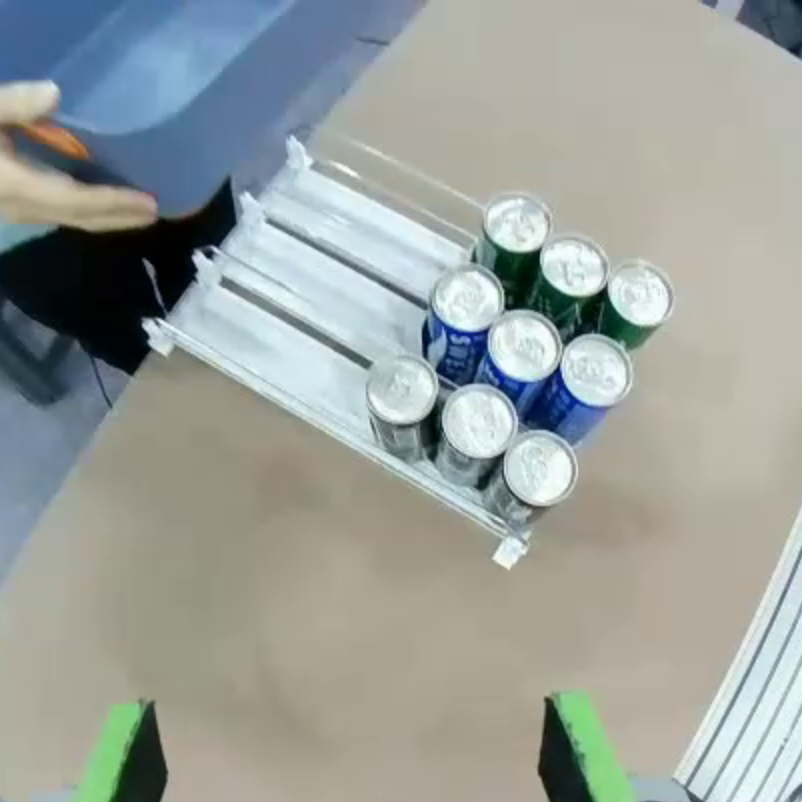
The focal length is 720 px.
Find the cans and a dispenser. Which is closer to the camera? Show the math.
Cans: pixel (521, 371), depth ≈ 47.5 cm
Dispenser: pixel (311, 229), depth ≈ 65.1 cm
Compare the depths: 47.5 < 65.1
Closer to the camera: cans
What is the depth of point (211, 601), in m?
0.600
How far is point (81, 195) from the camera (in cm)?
35.6
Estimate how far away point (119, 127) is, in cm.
43.6
